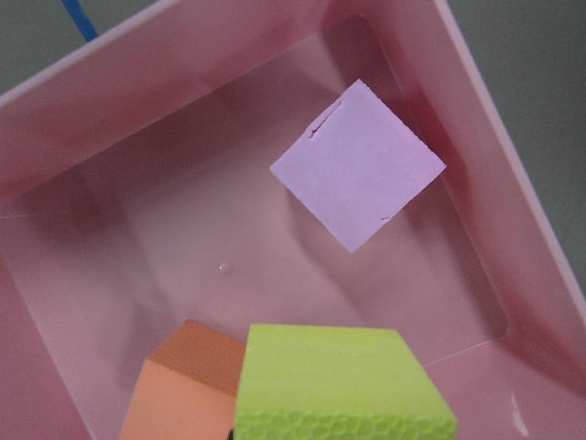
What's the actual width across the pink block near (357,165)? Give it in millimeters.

61 millimeters wide.

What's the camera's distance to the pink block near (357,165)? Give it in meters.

About 0.207 meters from the camera.

